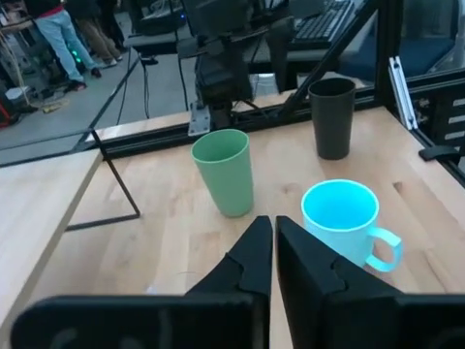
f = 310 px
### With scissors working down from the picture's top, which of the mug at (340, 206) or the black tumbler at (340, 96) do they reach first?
the black tumbler

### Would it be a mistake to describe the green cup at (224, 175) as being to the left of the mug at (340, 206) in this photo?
no

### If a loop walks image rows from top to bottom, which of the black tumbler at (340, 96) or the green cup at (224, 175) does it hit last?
the green cup

